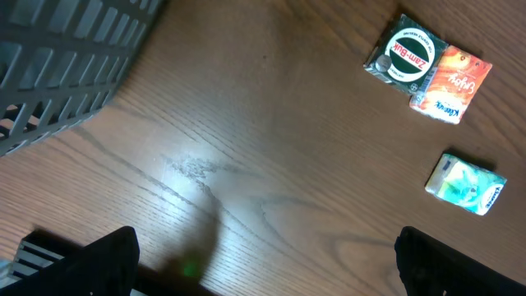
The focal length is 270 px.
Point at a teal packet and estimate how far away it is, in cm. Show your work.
Position in the image: (463, 184)
Opposite edges: (457, 204), (473, 165)
Apparent span = sqrt((473 - 457)**2 + (204 - 165)**2) = 42 px
Actual span ~ 5.1 cm
Distance = focal length * actual span / apparent span = 270 * 5.1 / 42 = 32.8 cm
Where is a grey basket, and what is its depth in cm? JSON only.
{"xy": [71, 40], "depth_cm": 16.6}
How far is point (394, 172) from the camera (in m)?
0.343
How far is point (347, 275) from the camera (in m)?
0.376
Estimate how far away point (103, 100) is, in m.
0.286
